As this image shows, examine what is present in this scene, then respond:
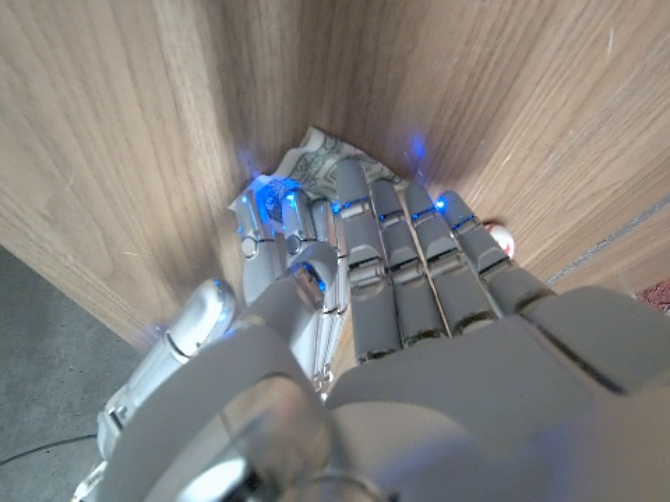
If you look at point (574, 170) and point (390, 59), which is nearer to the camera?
point (390, 59)

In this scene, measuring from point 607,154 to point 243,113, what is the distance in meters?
0.219

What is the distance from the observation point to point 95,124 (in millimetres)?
135

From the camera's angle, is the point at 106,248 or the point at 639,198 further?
the point at 639,198

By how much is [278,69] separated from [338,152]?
0.136 feet

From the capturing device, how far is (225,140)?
14.7 centimetres

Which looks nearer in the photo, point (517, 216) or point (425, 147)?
point (425, 147)

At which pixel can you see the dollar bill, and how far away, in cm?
(324,161), 15.3 cm

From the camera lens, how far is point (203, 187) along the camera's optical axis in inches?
6.65

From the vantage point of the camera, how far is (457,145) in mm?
165

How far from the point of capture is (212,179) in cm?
16.5

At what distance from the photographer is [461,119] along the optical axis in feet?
0.495

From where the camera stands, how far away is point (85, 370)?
0.861 metres

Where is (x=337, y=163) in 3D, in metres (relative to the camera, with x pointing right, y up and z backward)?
(0.002, 0.038, -0.150)

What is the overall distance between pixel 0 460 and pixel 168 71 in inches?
42.23

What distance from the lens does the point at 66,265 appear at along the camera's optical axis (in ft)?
0.685

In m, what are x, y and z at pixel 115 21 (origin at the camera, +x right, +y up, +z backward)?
(-0.068, 0.066, -0.107)

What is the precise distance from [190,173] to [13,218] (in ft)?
0.299
